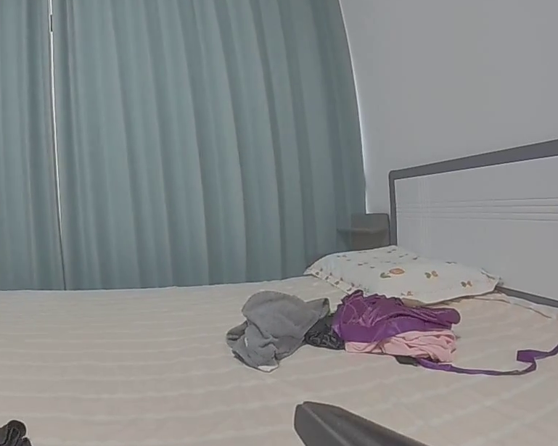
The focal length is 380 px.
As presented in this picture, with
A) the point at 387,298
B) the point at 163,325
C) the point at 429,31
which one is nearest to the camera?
the point at 387,298

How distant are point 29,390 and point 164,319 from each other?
552mm

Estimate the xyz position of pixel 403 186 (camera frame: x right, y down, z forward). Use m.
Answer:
(0.579, -0.165, 1.824)

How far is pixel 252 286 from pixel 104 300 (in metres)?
0.62

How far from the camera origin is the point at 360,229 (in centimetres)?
209.6

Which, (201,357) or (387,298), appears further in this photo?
(387,298)

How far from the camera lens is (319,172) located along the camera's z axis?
213.8 cm

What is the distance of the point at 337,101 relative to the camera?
2152mm

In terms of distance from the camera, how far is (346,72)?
7.088 ft

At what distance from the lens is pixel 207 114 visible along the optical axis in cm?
193.6

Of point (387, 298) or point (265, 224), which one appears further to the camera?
point (265, 224)

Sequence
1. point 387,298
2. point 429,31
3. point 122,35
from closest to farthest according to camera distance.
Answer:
point 387,298
point 429,31
point 122,35

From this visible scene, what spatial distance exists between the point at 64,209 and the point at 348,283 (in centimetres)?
141.4

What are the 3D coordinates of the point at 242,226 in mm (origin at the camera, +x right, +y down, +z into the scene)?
(-185, 19, 2005)

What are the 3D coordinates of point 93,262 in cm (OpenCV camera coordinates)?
(-94.3, 20.8, 178.3)

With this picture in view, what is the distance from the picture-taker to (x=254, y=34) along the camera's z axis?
200.8 cm

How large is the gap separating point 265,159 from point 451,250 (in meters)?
1.00

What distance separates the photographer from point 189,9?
1913 mm

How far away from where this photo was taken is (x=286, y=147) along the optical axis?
207.3cm

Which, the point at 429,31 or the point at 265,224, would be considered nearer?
the point at 429,31

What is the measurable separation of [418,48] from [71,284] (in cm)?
199.2

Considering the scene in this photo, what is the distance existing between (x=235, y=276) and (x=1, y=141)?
149.0 cm

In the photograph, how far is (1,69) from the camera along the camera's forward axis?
1.61m
